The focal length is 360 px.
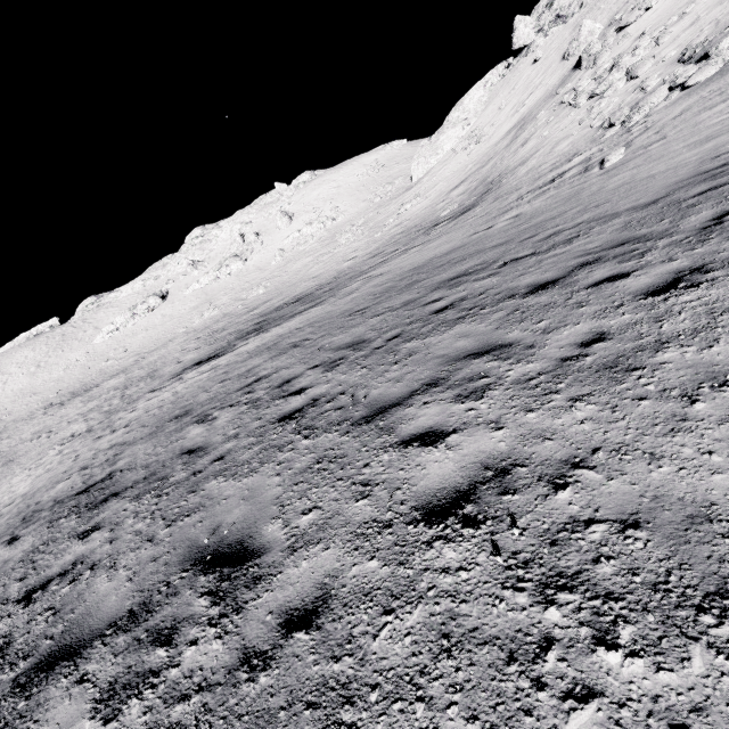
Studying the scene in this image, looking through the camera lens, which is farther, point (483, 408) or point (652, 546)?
point (483, 408)

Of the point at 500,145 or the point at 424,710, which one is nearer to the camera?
the point at 424,710

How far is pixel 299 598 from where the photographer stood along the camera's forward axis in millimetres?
2822

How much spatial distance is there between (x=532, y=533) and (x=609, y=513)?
50cm

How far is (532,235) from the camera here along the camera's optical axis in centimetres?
1092

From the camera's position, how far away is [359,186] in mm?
56469

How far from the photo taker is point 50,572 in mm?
5246

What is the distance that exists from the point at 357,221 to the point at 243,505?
47.2m

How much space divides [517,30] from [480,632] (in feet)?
188

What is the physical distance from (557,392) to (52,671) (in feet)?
17.7

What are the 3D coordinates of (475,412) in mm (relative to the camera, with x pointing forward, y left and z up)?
(4016, -1224, -533)

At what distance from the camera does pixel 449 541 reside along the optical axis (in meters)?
2.70

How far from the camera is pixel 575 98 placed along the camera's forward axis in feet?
80.4

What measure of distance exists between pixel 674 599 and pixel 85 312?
8745 cm

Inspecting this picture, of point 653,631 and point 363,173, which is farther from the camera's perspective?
point 363,173

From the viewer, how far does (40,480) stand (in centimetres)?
1614

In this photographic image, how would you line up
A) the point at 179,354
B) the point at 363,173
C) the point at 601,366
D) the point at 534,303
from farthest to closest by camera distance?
the point at 363,173
the point at 179,354
the point at 534,303
the point at 601,366

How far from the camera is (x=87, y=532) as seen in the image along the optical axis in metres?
5.94

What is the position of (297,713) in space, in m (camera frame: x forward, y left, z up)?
(2.11, 0.38, -2.02)

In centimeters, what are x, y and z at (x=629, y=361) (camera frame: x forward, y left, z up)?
(367, -267, 3)

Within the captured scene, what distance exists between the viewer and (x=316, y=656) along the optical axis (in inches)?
92.9

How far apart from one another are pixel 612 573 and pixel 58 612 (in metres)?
5.55

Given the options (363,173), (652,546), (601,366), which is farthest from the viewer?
(363,173)
